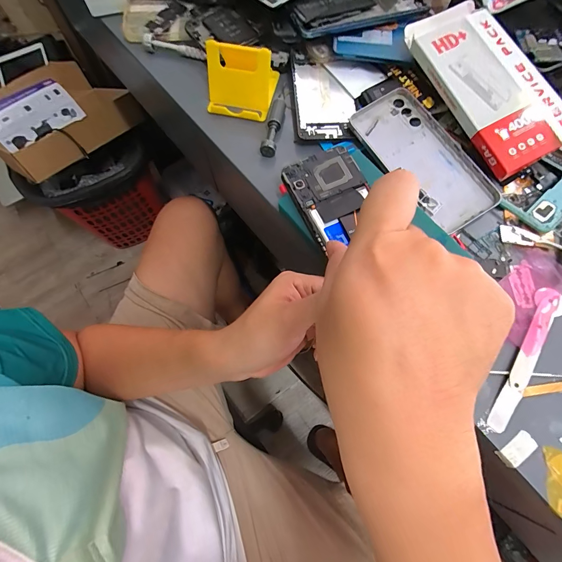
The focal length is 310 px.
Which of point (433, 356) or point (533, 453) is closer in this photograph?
point (433, 356)

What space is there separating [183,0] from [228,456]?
64.7 cm

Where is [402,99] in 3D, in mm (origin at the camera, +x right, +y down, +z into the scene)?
(136, -202, 343)

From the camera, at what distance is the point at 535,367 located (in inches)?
10.41

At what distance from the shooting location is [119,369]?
34.3 centimetres

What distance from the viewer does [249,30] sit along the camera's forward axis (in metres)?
0.387

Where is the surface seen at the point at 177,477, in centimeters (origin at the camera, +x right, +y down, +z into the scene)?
(-11.5, 21.8, 34.2)

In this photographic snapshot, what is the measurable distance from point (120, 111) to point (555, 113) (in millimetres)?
834

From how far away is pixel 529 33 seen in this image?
35.4cm

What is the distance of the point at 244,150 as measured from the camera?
1.171 ft

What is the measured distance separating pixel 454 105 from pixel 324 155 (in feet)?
0.489

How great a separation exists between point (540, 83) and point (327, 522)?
576 millimetres

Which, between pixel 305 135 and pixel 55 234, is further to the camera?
pixel 55 234

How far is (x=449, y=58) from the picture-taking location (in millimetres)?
323

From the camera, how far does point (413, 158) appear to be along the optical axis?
32.6 cm

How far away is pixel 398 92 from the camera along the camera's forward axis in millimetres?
344

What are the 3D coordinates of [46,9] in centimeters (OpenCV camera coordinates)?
(-72.2, -83.5, 94.7)

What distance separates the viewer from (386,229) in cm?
14.7

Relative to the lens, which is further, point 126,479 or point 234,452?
point 234,452

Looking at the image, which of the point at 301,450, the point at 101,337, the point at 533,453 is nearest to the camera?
the point at 533,453

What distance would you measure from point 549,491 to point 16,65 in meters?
1.629

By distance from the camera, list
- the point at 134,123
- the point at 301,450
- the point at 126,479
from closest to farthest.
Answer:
the point at 126,479
the point at 134,123
the point at 301,450

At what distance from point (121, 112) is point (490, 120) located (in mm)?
780
